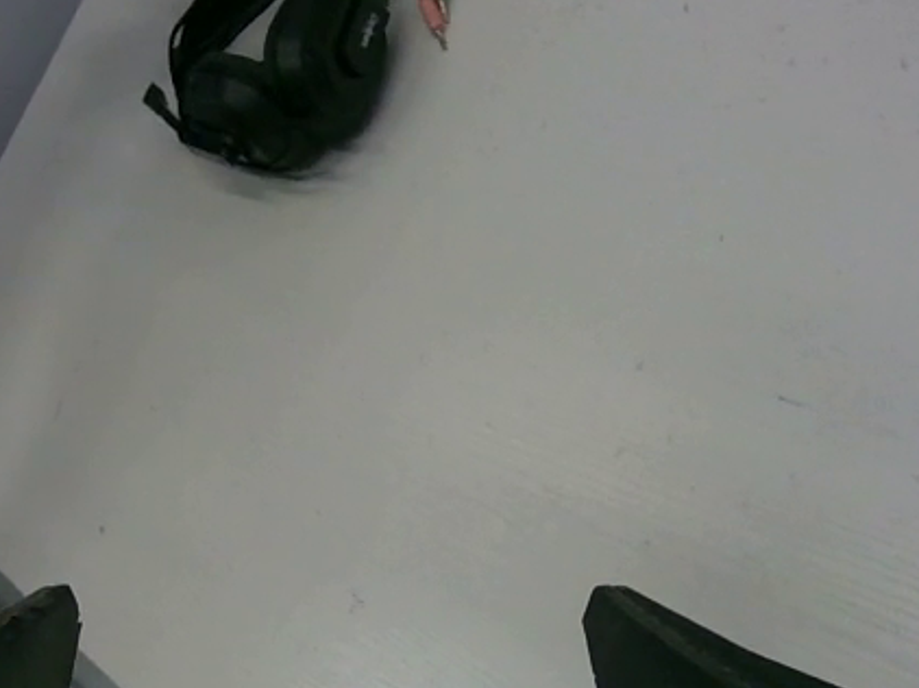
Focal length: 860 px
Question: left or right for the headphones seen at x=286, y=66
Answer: Left

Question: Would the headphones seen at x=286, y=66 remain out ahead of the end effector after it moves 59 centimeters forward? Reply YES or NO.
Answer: NO

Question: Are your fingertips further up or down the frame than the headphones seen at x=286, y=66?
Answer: Down

